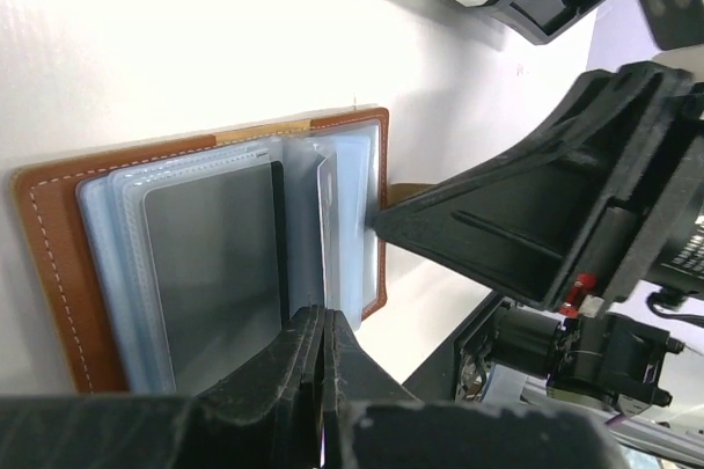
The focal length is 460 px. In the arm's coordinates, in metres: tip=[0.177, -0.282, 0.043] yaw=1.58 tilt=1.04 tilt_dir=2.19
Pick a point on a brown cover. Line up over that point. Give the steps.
Brown cover: pixel (44, 188)
Going straight down, the gripper lands at: (263, 292)
Gap right in the image ≈ -0.062 m
Gap up in the image ≈ 0.049 m
Image right, in the arm's axes = (cos(yaw), sin(yaw)) = (cos(1.58), sin(1.58)) = (-0.009, 1.000)
Image up, in the arm's axes = (-sin(yaw), cos(yaw)) = (-1.000, -0.009)
Move = gap right * image right + gap up * image up = -0.062 * (-0.009, 1.000) + 0.049 * (-1.000, -0.009) = (-0.048, -0.062) m
Goal = tip + move = (0.177, -0.282) + (-0.048, -0.062) = (0.129, -0.344) m
Length of the move = sqrt((-0.048)^2 + (-0.062)^2) = 0.078 m
Lined up to begin with (within 0.02 m)? 0.078 >= 0.02, so no
